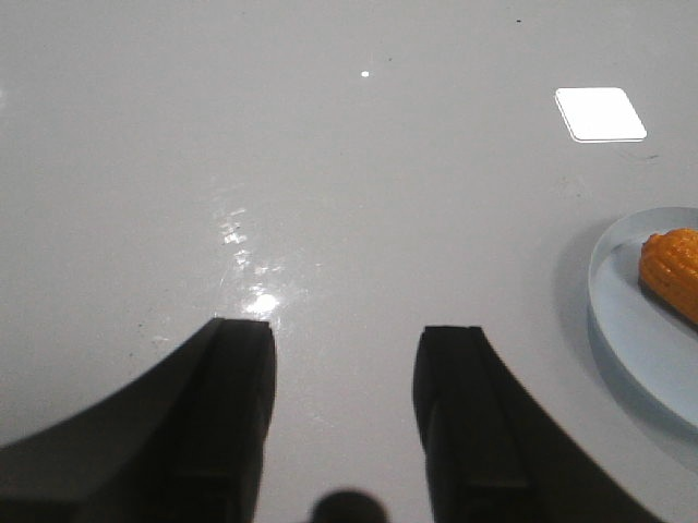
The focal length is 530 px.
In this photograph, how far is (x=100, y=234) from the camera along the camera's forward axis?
0.398m

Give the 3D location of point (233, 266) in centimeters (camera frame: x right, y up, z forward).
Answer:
(-8.4, -2.1, 38.6)

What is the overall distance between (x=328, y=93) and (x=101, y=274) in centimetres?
25.9

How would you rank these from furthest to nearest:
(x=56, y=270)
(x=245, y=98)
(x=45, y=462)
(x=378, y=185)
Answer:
(x=245, y=98) > (x=378, y=185) > (x=56, y=270) > (x=45, y=462)

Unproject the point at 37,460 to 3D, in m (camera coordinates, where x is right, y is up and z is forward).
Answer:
(-0.039, -0.028, 0.067)

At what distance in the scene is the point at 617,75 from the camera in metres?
0.544

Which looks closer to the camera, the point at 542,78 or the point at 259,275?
the point at 259,275

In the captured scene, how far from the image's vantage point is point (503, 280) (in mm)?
390

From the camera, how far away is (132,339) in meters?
0.349

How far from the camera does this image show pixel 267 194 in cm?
42.9

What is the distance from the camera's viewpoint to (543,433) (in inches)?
3.23

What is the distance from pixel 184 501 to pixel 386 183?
37.8 cm

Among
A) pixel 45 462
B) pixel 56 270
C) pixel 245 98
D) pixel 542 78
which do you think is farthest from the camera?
pixel 542 78

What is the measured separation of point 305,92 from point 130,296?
0.826 feet

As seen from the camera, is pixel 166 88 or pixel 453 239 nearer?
pixel 453 239

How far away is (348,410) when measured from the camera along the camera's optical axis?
0.328 metres

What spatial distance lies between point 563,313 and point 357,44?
0.343 meters

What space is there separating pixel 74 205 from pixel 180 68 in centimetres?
18.2

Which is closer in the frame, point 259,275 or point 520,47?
point 259,275

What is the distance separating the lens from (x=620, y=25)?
0.599 meters

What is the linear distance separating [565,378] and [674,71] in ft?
1.265

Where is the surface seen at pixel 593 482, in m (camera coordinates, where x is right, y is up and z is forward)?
(0.032, -0.033, 0.072)

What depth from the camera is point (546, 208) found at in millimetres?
433
